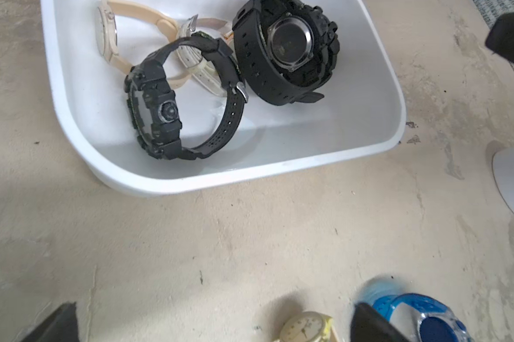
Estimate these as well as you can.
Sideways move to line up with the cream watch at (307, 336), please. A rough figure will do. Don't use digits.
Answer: right two inches
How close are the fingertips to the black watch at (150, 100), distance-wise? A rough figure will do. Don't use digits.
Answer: four inches
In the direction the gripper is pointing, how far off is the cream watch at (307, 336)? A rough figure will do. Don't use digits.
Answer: two inches
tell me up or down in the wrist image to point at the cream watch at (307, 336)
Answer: down
